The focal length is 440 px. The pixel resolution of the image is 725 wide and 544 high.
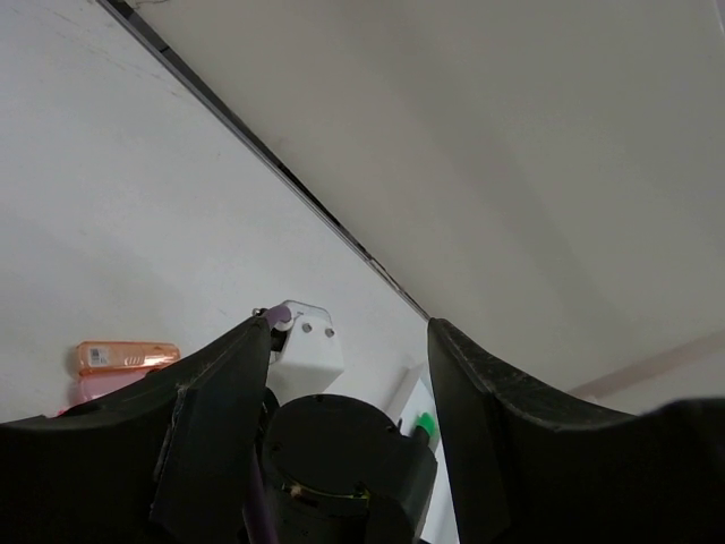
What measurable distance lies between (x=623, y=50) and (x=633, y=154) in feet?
0.48

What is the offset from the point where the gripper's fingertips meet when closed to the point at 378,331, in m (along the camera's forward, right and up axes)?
(0.542, 0.027, -0.066)

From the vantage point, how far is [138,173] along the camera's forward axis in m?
0.47

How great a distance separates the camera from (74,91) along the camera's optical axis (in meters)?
0.46

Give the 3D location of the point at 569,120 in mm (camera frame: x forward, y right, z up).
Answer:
(600, 278, 215)

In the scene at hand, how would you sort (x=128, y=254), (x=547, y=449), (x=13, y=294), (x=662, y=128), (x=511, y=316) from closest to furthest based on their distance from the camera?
1. (x=547, y=449)
2. (x=13, y=294)
3. (x=128, y=254)
4. (x=662, y=128)
5. (x=511, y=316)

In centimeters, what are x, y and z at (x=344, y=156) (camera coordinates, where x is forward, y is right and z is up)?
(68.3, -3.2, 18.7)

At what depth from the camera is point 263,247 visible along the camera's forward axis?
0.57m

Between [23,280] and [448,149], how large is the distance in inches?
20.95

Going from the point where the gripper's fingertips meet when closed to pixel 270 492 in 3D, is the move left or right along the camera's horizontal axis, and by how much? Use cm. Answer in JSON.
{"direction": "left", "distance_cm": 3.0}

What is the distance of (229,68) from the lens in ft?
2.02

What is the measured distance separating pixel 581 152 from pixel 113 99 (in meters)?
0.61

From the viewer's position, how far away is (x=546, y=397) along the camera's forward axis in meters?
0.08

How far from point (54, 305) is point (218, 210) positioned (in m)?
0.23

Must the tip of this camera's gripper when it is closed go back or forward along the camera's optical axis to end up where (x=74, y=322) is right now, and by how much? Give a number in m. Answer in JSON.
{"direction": "forward", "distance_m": 0.203}

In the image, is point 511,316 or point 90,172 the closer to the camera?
point 90,172

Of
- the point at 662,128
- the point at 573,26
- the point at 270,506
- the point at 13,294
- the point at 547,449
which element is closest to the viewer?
the point at 547,449

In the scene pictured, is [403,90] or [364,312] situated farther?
[364,312]

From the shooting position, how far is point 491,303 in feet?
2.75

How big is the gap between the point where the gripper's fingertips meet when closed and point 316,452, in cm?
5.5

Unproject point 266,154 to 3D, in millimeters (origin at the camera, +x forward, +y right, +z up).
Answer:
(696, -155, 195)

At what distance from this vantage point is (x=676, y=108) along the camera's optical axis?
57.3 centimetres

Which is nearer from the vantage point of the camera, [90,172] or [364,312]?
[90,172]

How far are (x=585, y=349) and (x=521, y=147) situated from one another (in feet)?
1.55

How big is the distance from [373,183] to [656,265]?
19.54 inches

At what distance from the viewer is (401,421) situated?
23.75 inches

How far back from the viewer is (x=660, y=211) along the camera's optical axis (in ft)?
2.21
